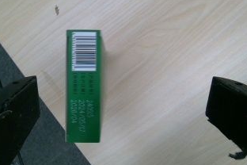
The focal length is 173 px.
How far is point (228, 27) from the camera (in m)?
0.264
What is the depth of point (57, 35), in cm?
28.5
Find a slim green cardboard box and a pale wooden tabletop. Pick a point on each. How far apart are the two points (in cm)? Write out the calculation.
Slim green cardboard box: at (83, 86), depth: about 13.8 cm
Pale wooden tabletop: at (176, 37), depth: about 27.0 cm
Gap in the image plane: about 14.5 cm
Depth gap = 27.0 - 13.8 = 13.2 cm
Straight-line distance = sqrt(gap in the image plane^2 + depth gap^2) = sqrt(14.5^2 + 13.2^2) = 19.6 cm
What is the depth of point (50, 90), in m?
0.288
